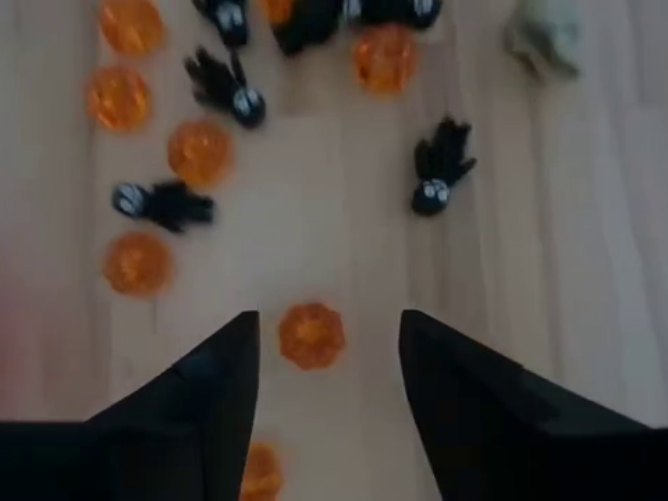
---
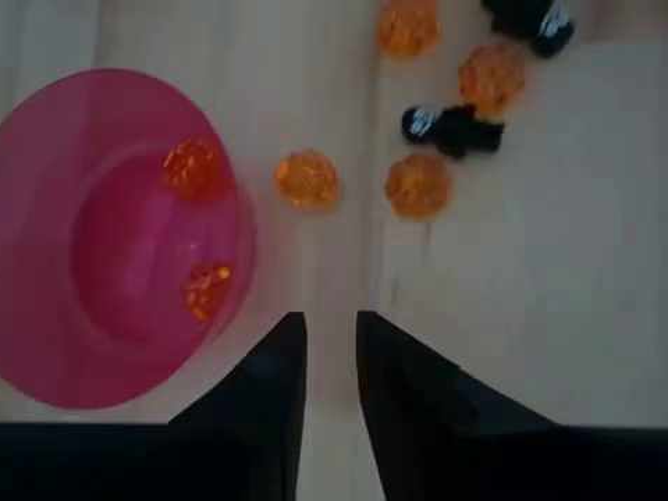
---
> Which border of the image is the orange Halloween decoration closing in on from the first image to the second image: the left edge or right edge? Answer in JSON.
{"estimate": "right edge"}
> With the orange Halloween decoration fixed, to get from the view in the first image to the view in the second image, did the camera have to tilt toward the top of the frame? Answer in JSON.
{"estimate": "no"}
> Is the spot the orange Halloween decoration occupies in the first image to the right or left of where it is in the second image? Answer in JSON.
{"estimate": "left"}
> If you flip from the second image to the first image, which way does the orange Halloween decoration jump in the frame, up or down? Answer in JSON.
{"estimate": "down"}
